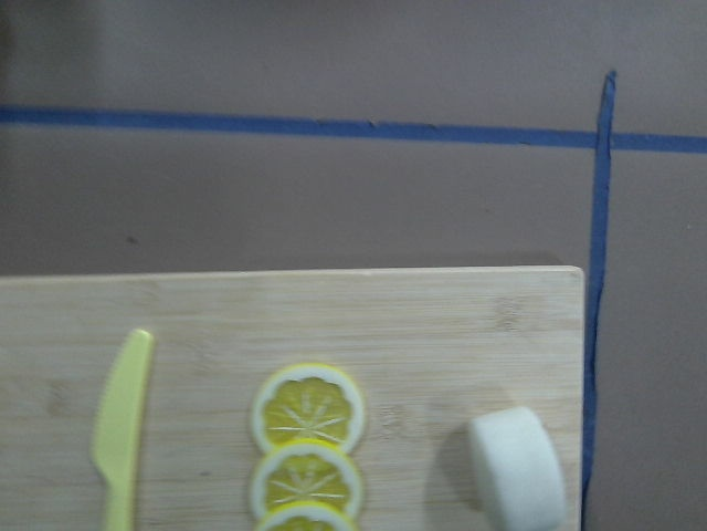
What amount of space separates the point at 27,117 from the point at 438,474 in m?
0.29

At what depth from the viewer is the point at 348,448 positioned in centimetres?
27.3

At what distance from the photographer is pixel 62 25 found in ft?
0.90

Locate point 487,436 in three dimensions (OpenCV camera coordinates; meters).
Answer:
(0.067, 0.084, 0.259)

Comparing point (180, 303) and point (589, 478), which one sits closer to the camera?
point (180, 303)

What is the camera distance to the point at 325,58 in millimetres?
285

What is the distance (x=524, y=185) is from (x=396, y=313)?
0.349 ft

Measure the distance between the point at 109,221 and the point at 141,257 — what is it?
2.5 centimetres

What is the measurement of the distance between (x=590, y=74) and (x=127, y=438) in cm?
32.4

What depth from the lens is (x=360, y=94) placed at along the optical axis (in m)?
0.29

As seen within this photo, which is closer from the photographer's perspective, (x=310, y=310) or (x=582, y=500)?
(x=310, y=310)

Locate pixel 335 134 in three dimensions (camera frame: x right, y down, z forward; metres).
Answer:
(-0.010, -0.075, 0.286)

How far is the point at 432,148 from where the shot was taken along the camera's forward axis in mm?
292

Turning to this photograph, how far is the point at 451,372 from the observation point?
0.28 meters

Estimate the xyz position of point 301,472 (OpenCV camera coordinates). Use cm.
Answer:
(-2.8, 10.7, 27.0)

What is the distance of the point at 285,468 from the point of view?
270 millimetres

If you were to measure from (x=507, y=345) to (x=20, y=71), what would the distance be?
300 mm

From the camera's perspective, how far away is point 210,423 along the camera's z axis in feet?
0.88

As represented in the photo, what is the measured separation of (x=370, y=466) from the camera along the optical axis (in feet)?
0.90

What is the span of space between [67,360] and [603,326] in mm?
296

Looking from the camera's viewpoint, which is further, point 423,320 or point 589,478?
point 589,478
